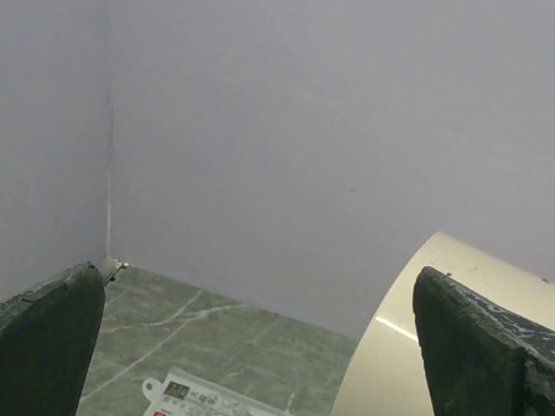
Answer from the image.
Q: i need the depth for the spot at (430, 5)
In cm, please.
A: 52.0 cm
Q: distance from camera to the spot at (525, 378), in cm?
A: 8.5 cm
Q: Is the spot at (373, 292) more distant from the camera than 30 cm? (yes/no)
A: Yes
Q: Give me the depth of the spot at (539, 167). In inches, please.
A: 22.0 in
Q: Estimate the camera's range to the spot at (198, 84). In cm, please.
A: 62.6 cm
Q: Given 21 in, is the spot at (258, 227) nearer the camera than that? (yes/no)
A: No
